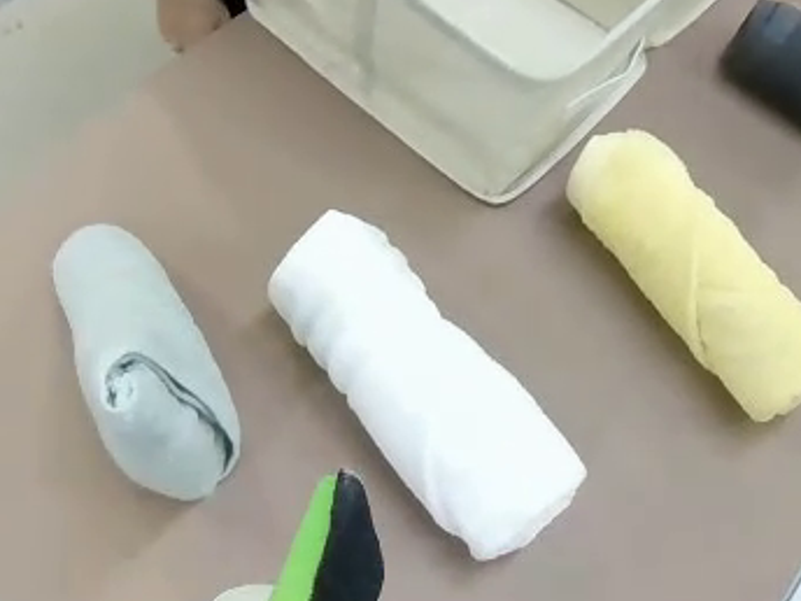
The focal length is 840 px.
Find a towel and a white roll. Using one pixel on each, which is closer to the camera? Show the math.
Towel: pixel (175, 453), depth ~ 42.8 cm
White roll: pixel (459, 429), depth ~ 48.2 cm
Depths: 42.8 < 48.2
Closer: towel
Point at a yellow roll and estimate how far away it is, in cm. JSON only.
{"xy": [683, 250], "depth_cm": 59.6}
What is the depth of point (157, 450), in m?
0.42
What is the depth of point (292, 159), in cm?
61.4
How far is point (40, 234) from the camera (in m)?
0.51
